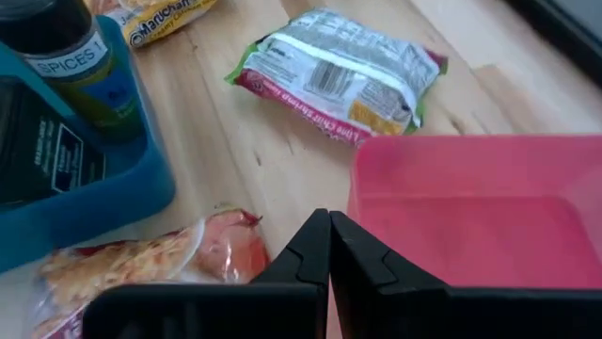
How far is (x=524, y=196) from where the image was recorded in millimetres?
224

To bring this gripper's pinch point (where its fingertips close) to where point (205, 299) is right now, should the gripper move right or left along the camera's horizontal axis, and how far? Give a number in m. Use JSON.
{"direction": "left", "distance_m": 0.021}

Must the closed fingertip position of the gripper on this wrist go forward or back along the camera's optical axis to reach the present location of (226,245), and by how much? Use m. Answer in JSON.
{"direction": "forward", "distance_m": 0.047}

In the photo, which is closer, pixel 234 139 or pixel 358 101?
pixel 358 101

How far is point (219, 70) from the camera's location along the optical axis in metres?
0.270

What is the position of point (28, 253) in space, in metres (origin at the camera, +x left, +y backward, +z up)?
(0.161, -0.180, -0.049)

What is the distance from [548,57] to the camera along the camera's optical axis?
29.0cm

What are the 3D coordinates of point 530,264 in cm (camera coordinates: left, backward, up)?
(-15.3, -20.2, -6.2)

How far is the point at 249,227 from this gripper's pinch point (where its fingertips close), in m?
0.069

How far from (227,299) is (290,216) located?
0.179m

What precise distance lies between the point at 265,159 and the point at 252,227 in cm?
7.5

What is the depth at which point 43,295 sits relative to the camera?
0.148 metres

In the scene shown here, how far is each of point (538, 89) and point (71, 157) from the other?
1.206 feet

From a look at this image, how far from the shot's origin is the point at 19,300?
183 mm

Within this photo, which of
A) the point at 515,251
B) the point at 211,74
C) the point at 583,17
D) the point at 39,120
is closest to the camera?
the point at 39,120

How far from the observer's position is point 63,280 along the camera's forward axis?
15.0cm

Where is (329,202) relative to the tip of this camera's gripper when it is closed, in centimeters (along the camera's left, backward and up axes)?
(-1.0, -10.8, -0.4)

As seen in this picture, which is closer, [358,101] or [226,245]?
[226,245]

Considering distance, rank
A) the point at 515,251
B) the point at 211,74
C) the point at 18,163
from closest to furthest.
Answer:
the point at 18,163 → the point at 515,251 → the point at 211,74

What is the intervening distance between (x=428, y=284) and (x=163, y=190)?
16.9cm

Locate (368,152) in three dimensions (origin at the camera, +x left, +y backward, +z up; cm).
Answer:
(-4.1, -18.5, 1.1)

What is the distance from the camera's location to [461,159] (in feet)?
0.627

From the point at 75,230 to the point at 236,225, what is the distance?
9.5 cm

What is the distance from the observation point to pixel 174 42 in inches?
11.12

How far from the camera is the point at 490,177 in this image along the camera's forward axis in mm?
207

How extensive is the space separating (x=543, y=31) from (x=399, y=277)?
1.192 feet

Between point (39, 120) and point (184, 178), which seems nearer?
point (39, 120)
